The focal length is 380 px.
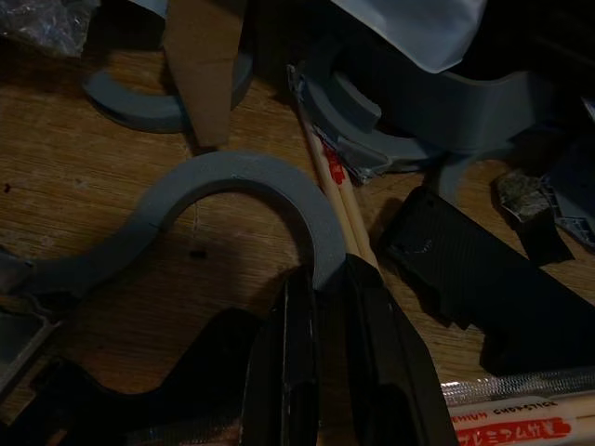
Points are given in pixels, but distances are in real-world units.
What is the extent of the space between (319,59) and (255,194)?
0.05 metres

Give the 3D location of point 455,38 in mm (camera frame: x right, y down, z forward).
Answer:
(41, -47, 97)

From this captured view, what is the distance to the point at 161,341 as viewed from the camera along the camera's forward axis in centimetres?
11.0

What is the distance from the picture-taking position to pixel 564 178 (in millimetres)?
130

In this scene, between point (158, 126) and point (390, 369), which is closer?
point (390, 369)

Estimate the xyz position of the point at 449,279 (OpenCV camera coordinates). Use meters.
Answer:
(0.044, 0.017, 0.108)

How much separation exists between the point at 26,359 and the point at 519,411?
13.1 centimetres

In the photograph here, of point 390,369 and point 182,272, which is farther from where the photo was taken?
point 182,272

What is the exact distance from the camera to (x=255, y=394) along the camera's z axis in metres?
0.07

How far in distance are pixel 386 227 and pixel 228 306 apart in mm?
55

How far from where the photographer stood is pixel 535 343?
0.339 feet

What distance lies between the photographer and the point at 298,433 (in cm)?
6.4

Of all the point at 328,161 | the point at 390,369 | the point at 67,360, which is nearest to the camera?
the point at 390,369

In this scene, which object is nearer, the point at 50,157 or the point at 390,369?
the point at 390,369

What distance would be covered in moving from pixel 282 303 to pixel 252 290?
2.7 centimetres

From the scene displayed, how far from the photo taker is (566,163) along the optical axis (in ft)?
0.43

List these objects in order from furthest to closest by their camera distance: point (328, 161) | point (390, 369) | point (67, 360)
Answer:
point (328, 161)
point (67, 360)
point (390, 369)

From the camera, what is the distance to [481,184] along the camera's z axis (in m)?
0.14

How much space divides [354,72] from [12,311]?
0.426 feet

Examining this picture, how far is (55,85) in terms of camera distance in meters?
0.14

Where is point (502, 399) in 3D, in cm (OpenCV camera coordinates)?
(5.3, 4.7, 9.7)

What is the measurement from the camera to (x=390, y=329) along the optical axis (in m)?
0.08

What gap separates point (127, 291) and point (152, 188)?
0.102 feet
